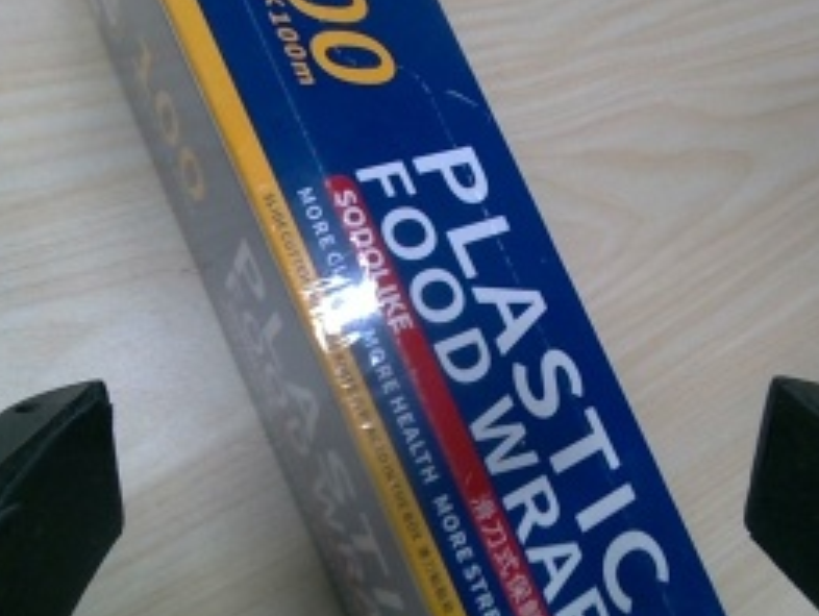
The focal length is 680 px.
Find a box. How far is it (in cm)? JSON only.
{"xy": [454, 348], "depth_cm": 11.1}
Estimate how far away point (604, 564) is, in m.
0.111
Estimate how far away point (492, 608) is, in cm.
10.4
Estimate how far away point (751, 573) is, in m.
0.186
